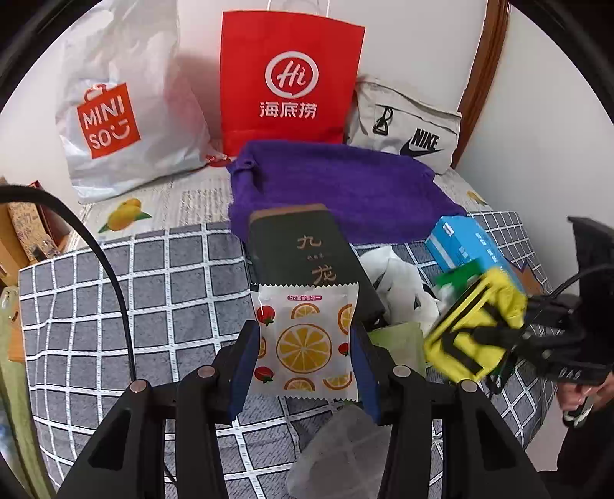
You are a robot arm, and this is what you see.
Which is farther from the spot the photo was taken from, the checked bedspread at (x=115, y=307) or the spot at (x=209, y=227)? -> The spot at (x=209, y=227).
i need the depth for the purple towel at (x=338, y=192) -> About 34.2 centimeters.
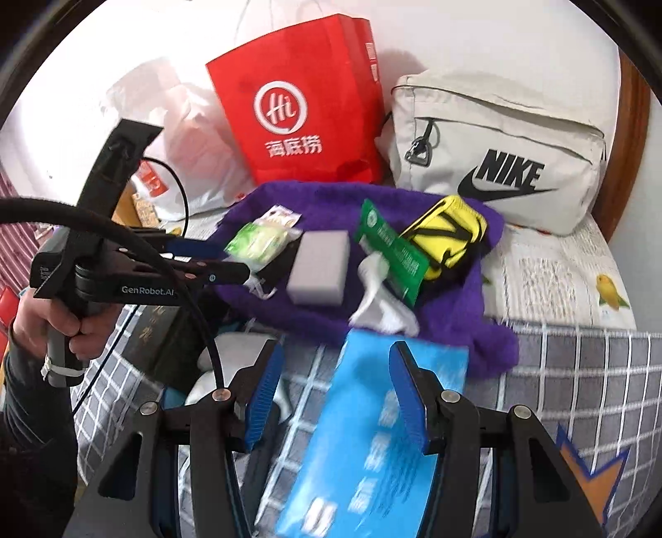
Which is farther from the spot the photo was taken from, the blue pack at (x=372, y=435) or the spot at (x=191, y=253)? -> The spot at (x=191, y=253).
i need the depth for the grey Nike bag at (x=501, y=149) -> About 22.8 centimeters.
